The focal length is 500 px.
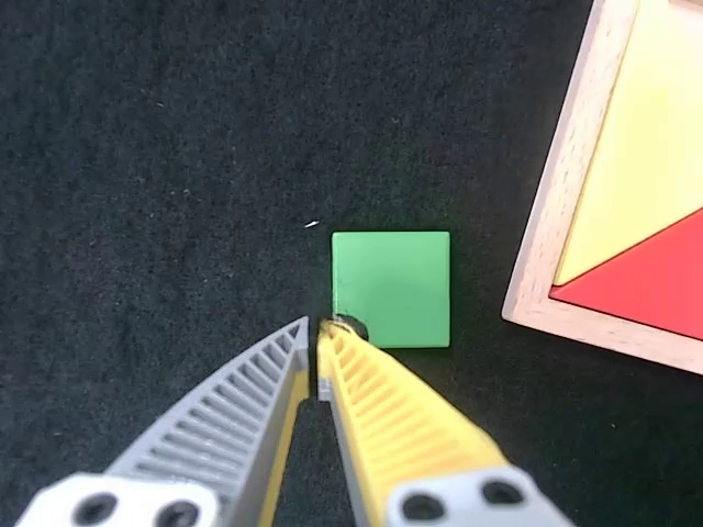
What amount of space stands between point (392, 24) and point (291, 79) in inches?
1.42

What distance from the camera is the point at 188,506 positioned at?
7.1 centimetres

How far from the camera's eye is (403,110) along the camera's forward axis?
0.518 ft

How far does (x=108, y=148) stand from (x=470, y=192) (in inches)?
4.53

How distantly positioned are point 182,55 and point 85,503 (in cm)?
13.1

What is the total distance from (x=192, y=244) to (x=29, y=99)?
2.70 inches

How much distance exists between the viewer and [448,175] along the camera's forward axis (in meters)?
0.16

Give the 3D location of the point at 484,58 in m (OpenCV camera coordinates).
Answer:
(0.045, -0.062, 0.157)

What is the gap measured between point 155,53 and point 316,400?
12.1 cm

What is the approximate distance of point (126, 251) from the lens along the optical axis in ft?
0.52

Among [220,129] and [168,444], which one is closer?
[168,444]

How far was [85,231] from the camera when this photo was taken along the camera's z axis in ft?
0.52

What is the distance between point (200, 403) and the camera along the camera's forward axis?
9.9 cm

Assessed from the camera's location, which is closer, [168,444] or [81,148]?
[168,444]

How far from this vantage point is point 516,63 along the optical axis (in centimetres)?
15.7

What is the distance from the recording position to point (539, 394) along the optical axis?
0.16m

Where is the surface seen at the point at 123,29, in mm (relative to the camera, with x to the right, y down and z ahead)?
(-68, -71, 157)

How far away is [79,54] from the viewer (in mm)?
157

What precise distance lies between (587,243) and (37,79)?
0.18 meters

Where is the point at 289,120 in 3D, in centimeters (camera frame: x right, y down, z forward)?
(-1.6, -4.3, 15.8)

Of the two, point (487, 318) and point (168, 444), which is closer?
point (168, 444)
